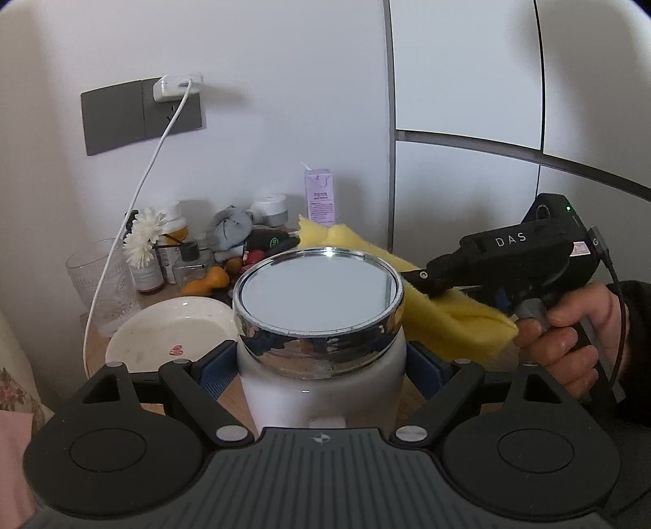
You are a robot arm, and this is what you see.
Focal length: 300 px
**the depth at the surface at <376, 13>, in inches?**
~19.8 in

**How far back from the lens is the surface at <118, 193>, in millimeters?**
~322 mm

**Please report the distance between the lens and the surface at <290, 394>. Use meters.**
~0.104 m

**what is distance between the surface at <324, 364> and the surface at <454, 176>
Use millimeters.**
~635 mm

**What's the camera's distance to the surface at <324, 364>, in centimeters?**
~10.0 cm

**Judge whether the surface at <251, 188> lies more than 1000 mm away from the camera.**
Nope

